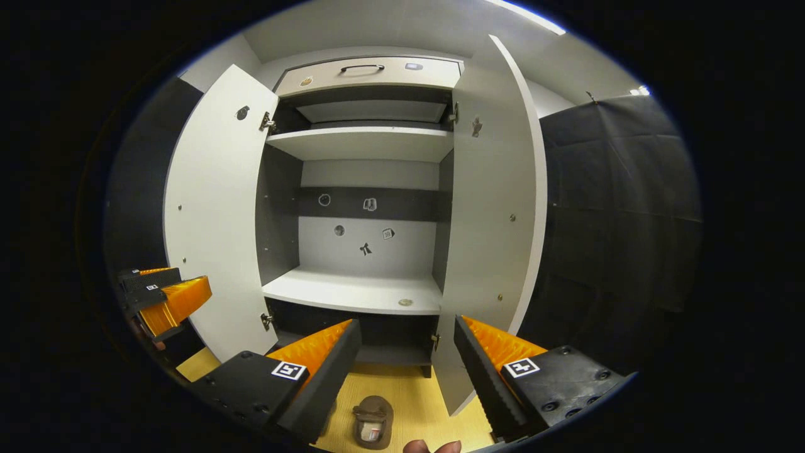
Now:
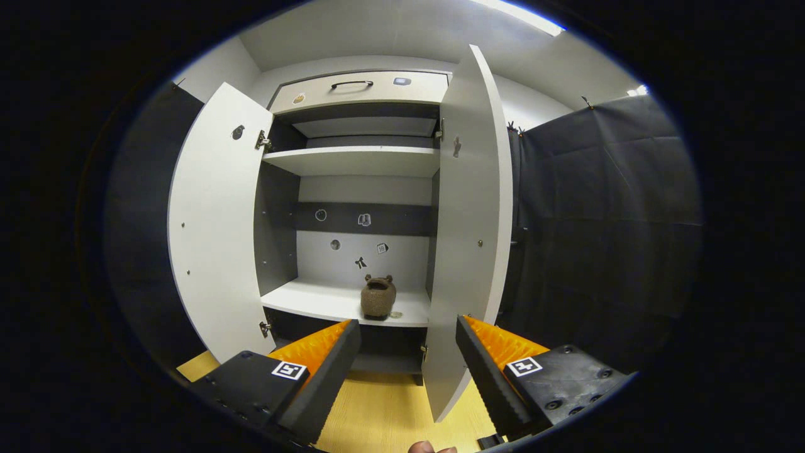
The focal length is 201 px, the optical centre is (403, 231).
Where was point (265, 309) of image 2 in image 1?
[267, 300]
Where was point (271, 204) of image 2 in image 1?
[273, 188]
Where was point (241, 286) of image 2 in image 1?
[242, 275]
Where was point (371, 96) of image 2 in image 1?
[382, 79]
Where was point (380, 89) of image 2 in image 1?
[391, 73]
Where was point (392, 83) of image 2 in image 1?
[403, 68]
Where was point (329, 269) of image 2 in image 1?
[333, 256]
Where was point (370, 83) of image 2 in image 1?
[381, 67]
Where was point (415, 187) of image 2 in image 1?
[422, 171]
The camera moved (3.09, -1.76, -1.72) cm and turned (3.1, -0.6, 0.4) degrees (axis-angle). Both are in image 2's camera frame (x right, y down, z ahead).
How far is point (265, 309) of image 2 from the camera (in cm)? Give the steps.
Same point in image 1: (267, 300)
Lens distortion: too large to triangulate
Estimated depth ≈ 44.6 cm
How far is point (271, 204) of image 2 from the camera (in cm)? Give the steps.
Same point in image 1: (273, 188)
Lens distortion: too large to triangulate
Estimated depth ≈ 51.4 cm
